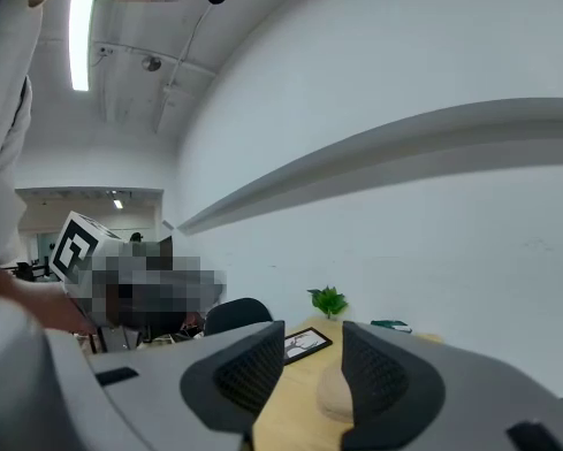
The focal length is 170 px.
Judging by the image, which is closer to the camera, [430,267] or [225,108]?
[430,267]

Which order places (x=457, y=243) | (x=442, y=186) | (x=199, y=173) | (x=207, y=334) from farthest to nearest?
1. (x=199, y=173)
2. (x=207, y=334)
3. (x=442, y=186)
4. (x=457, y=243)

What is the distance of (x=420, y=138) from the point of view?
0.488 meters

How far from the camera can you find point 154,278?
0.507 ft

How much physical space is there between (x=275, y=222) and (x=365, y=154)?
0.643m

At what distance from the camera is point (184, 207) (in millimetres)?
2221

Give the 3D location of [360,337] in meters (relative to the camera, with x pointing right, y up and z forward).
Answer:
(0.040, -0.060, 0.075)

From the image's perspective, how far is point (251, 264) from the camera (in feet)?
4.273

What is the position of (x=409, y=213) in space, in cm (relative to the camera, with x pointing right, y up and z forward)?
(46.4, 5.1, 53.4)

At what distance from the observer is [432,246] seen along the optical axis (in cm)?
46.9

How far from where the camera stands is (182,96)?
2.001 m

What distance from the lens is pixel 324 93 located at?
636 millimetres

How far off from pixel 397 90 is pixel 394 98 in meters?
0.036

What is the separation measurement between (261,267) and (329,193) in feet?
2.312

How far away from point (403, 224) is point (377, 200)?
14.3 cm

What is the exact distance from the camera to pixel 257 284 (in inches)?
49.30

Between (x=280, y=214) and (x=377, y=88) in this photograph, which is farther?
(x=280, y=214)

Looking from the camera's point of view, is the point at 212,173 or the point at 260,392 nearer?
the point at 260,392

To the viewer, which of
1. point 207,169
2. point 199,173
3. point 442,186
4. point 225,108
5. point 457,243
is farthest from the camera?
point 199,173

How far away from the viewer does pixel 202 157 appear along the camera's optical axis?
1.737m

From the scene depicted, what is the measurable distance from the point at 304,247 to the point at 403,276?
50.8 centimetres

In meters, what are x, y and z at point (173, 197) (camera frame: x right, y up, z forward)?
(-1.840, 0.487, 2.803)

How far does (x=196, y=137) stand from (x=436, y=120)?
2.330 meters
